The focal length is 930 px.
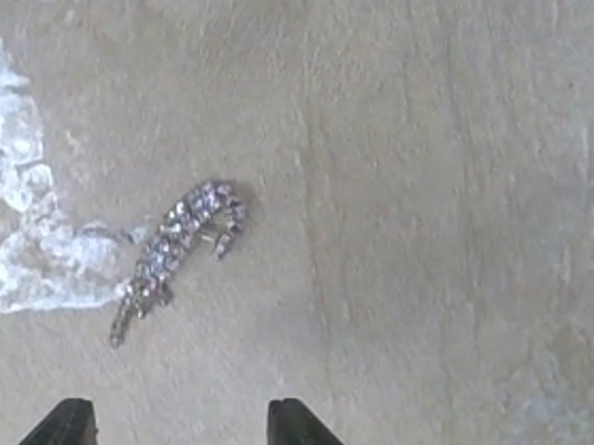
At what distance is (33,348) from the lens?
0.185m

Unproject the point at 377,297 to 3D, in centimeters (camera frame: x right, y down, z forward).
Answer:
(1.5, 1.4, 17.7)

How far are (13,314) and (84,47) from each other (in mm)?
56

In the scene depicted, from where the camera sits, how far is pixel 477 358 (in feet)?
0.588

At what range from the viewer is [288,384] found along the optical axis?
184 mm

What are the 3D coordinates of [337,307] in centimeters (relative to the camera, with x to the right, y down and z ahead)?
(0.7, 1.6, 17.8)

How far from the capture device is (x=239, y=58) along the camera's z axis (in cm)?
16.5

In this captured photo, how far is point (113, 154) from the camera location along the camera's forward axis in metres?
0.171

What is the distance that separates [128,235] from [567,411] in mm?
91

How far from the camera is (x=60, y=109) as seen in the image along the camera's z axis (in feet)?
0.556

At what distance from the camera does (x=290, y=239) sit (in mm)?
174

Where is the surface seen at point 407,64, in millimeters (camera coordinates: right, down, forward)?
(18, -26, 163)

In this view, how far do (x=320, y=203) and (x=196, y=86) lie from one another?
3.1cm

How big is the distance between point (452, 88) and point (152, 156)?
2.13 inches

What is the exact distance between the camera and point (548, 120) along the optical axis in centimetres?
16.5

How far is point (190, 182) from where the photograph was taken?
0.172m

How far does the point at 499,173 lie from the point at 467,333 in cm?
3.1
